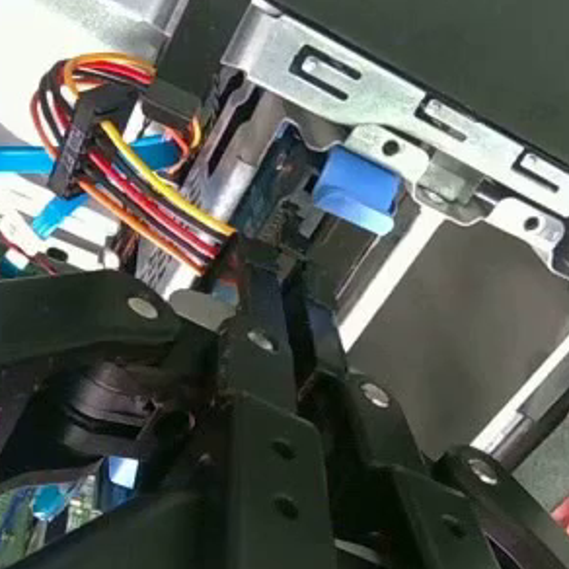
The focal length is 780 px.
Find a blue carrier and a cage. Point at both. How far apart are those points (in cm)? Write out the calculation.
Blue carrier: pixel (355, 191), depth ≈ 15.3 cm
Cage: pixel (435, 125), depth ≈ 13.6 cm
Offset in the image plane ≈ 1.4 cm
Depth offset = 15.3 − 13.6 = 1.7 cm
Straight-line distance = √(offset in the image plane² + depth offset²) = √(1.4² + 1.7²) = 2.2 cm
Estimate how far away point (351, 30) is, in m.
0.12
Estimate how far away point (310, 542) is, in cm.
7.8
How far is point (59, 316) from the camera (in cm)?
9.9
